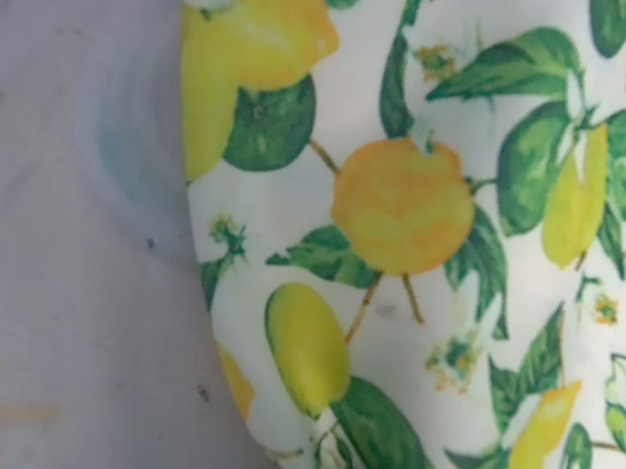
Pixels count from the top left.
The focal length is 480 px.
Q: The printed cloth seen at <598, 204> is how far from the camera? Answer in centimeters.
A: 9.7 centimeters
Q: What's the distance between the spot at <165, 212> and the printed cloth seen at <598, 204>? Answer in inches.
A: 3.4 inches
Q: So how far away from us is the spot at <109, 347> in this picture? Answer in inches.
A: 3.5 inches
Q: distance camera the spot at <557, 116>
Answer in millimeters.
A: 84 millimeters
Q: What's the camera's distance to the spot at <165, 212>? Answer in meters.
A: 0.085 meters
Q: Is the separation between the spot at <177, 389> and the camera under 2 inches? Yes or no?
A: No
